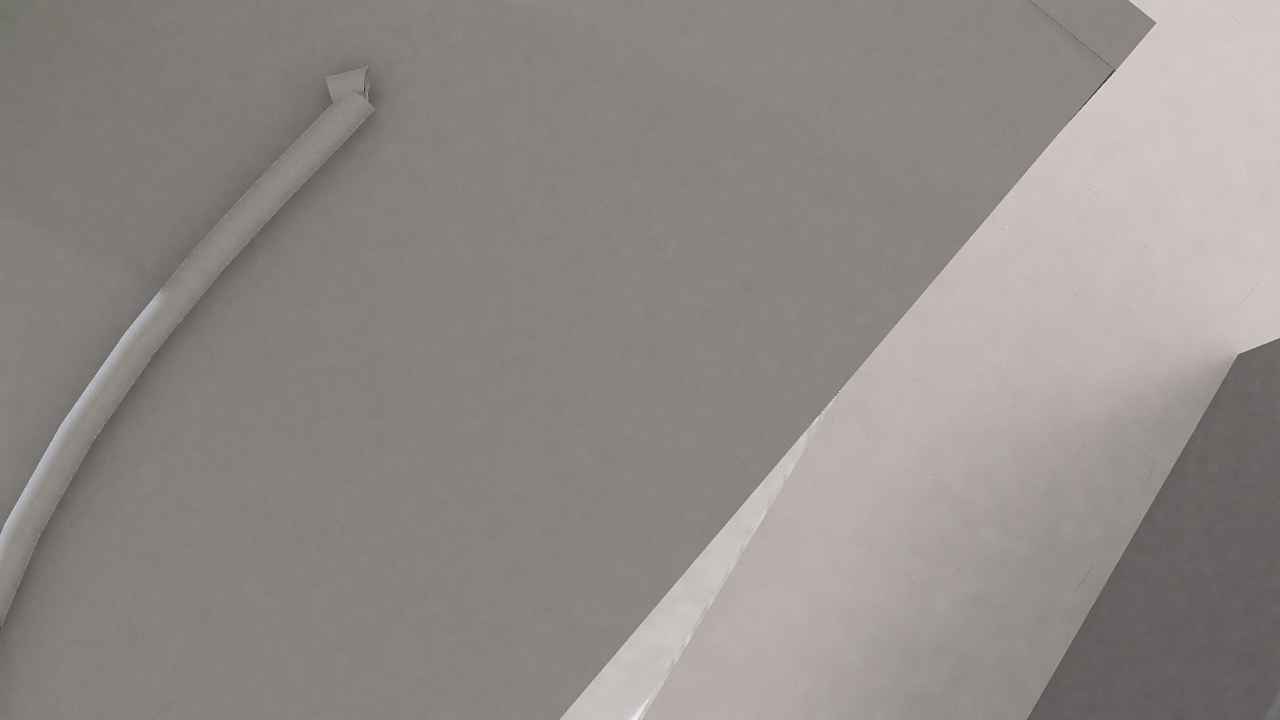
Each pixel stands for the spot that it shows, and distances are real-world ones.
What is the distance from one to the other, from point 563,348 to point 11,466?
0.111m

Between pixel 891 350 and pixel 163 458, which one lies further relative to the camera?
pixel 891 350

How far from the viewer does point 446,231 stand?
366mm

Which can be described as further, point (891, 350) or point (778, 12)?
point (891, 350)

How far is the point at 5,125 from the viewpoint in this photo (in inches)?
14.54

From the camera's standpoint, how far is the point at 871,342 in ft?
1.191

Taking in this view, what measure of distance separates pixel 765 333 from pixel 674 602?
50.0 centimetres

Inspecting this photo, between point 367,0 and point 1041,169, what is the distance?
3.871 ft

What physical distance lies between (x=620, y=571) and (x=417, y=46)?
113 millimetres

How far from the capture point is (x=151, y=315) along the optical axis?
358mm

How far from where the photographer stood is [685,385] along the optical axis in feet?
1.188

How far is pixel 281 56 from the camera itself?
371mm

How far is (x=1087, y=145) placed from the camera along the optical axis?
1.488 meters

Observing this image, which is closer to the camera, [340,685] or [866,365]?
[340,685]

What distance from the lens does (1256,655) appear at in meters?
1.013

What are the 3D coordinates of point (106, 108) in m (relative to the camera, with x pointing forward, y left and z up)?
(0.370, 0.107, 0.050)

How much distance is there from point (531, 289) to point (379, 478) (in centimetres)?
4.8

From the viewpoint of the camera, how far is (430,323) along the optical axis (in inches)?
14.33

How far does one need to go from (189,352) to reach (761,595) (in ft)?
3.654

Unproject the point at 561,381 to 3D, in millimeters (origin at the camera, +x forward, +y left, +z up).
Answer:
(362, 15, -4)

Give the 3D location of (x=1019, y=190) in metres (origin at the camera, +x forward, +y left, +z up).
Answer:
(1.484, -0.306, 0.137)
